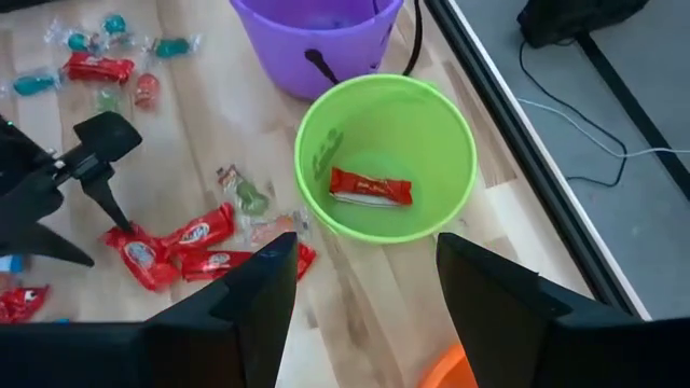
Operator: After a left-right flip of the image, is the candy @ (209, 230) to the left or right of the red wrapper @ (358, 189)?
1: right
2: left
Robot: 1
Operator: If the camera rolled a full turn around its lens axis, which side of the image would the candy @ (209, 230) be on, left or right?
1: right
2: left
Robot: 2
